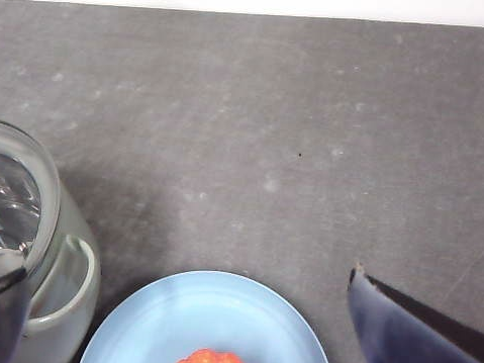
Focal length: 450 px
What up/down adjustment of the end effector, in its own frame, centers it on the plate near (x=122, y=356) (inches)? 7.8 in down
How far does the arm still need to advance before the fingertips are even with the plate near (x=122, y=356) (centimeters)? 19.8 cm
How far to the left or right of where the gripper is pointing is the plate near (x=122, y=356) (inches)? 2.3 in left
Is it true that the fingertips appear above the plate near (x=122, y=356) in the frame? yes
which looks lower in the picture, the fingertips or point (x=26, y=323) point (x=26, y=323)
